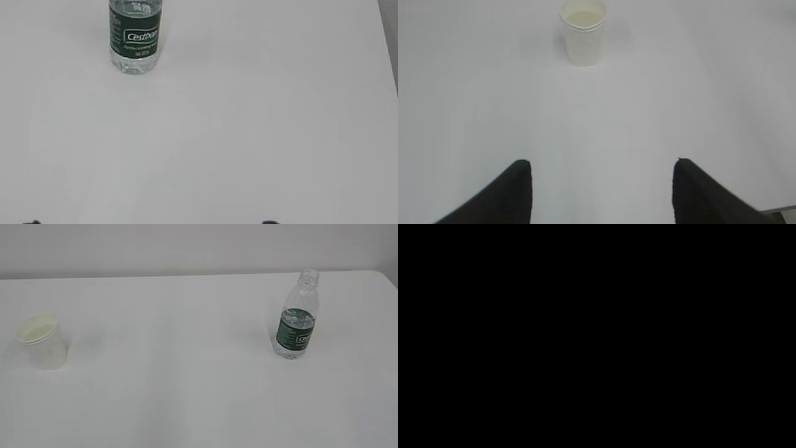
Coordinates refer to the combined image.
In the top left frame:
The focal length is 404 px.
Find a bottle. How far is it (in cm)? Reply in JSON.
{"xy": [134, 29], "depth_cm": 44.1}
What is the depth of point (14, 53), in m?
0.51
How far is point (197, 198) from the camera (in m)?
0.39
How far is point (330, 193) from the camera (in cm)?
40.3
